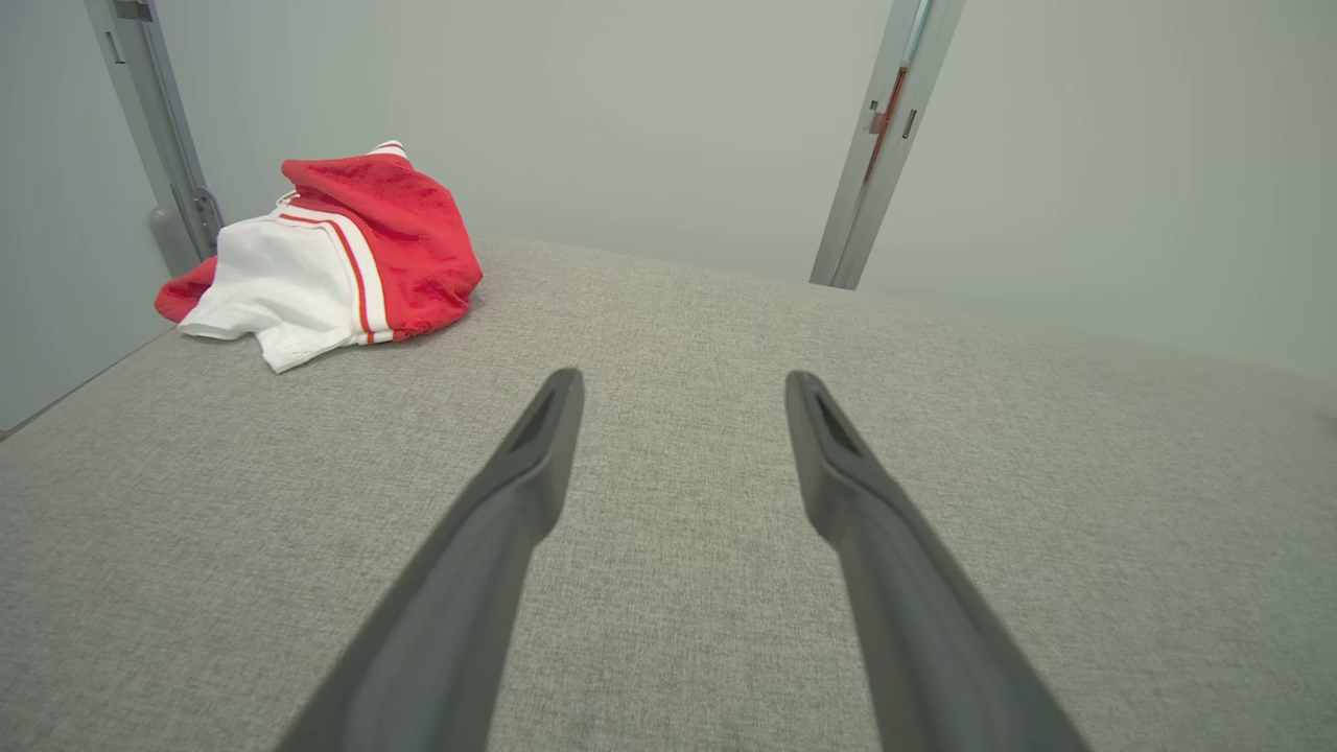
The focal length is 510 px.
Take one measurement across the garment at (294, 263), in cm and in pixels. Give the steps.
Actual span ≈ 21.6 cm
Edges: (157, 300), (460, 219)
Span in pixels = √((460 − 157)² + (300 − 219)²) = 314 px
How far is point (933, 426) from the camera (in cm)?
29.4
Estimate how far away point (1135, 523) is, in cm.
25.2
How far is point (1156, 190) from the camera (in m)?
0.65
